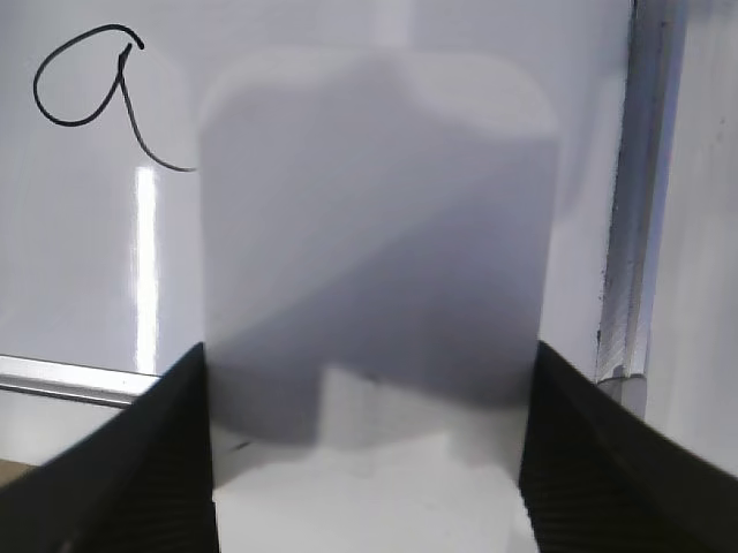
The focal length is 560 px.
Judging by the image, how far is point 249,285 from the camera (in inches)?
3.89

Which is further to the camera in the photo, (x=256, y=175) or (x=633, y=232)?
(x=633, y=232)

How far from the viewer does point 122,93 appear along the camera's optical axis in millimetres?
260

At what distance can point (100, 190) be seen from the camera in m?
0.270

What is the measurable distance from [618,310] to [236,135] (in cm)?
18.5

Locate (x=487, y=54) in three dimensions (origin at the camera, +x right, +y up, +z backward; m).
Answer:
(0.045, 0.079, -0.224)

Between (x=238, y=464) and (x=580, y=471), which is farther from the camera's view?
(x=238, y=464)

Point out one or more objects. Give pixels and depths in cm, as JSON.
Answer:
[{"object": "eraser", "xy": [376, 232], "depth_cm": 9.6}]

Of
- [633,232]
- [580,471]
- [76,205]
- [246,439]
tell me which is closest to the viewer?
[580,471]

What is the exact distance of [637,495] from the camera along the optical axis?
67 millimetres

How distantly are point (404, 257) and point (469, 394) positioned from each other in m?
0.029

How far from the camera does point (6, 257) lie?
0.286 meters

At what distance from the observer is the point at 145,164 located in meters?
0.263

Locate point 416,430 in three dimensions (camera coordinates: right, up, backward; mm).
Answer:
(8, -33, -106)

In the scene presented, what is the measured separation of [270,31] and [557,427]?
0.207 metres

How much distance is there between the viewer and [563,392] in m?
0.093

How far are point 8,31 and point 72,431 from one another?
7.83 inches

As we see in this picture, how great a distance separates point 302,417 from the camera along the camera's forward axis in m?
0.104
